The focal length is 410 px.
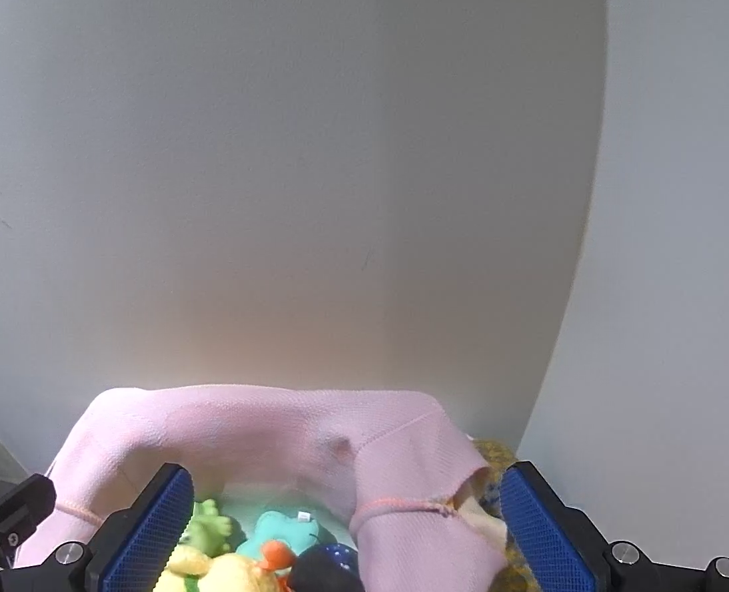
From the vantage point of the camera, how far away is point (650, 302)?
248 mm

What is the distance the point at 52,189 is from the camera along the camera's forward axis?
0.284 meters

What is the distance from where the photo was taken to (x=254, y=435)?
0.272 metres

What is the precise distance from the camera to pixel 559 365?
39.1cm

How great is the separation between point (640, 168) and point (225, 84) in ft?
1.063

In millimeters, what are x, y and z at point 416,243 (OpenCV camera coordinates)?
(46, -46, 354)

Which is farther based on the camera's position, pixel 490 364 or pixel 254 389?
pixel 490 364

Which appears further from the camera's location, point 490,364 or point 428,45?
point 490,364

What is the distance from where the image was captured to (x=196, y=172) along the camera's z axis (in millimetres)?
305

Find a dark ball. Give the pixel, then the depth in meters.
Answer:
[326, 581], 0.209 meters

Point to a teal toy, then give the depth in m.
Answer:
[284,532], 0.260 m

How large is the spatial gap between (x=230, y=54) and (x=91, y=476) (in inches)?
12.91

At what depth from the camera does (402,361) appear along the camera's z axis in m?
0.406

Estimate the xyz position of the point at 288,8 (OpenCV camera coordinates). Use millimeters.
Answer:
(-54, -226, 256)

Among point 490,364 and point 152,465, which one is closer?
point 152,465

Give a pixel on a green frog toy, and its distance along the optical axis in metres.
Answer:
(207, 525), 0.258 metres

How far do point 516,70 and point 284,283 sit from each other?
27.8 cm

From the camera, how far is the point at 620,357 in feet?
0.929

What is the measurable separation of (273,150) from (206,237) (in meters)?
0.094

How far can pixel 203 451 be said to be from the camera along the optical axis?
0.267 metres
